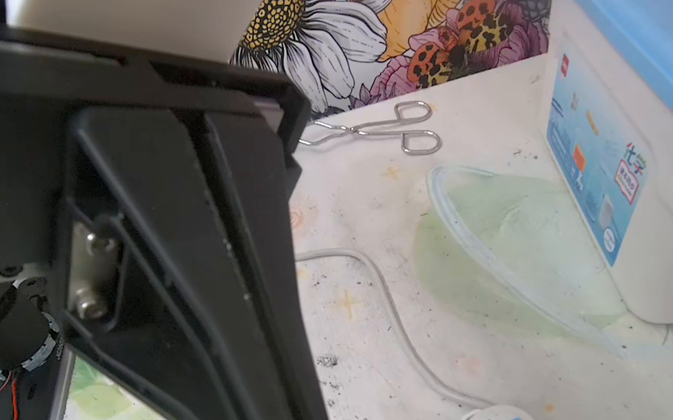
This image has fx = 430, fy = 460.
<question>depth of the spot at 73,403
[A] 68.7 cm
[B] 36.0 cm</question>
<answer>B</answer>
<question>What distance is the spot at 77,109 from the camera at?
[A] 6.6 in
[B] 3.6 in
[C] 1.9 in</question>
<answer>B</answer>
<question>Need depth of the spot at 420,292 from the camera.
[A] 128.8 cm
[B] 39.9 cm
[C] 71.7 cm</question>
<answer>B</answer>
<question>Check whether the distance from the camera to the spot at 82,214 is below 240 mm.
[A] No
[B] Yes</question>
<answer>B</answer>
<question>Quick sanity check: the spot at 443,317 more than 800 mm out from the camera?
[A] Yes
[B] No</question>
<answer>B</answer>
